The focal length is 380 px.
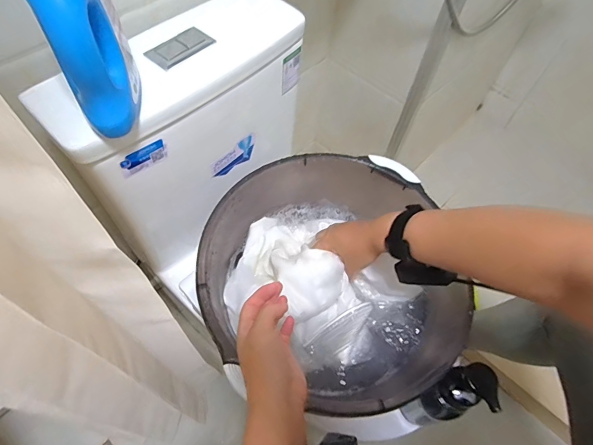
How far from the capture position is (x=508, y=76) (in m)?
1.45

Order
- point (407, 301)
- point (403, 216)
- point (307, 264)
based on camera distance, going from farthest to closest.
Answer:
point (407, 301) → point (307, 264) → point (403, 216)

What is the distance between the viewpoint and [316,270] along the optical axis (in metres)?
0.53

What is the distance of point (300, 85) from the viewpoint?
1105 millimetres

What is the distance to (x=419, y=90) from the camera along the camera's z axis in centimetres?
88.4

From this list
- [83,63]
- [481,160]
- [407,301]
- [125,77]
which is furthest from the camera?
[481,160]

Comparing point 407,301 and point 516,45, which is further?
point 516,45

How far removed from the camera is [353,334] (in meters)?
0.57

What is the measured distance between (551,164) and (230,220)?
4.788 ft

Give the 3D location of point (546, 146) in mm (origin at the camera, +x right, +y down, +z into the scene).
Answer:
(969, -293, 1503)

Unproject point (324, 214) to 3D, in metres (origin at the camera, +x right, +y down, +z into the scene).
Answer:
(0.050, -0.014, 0.681)

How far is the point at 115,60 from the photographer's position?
359 mm

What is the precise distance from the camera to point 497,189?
1.65 meters

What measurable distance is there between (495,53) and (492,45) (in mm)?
34

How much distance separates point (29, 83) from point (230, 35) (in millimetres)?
256

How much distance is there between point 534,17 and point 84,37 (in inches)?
57.85

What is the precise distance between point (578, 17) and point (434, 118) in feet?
1.78

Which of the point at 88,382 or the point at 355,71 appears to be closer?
the point at 88,382

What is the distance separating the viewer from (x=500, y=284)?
1.160 ft

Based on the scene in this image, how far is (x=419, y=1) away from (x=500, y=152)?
3.408ft

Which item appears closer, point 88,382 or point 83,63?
point 83,63

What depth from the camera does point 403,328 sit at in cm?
57.8

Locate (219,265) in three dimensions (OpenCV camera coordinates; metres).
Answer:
(-0.113, 0.063, 0.558)
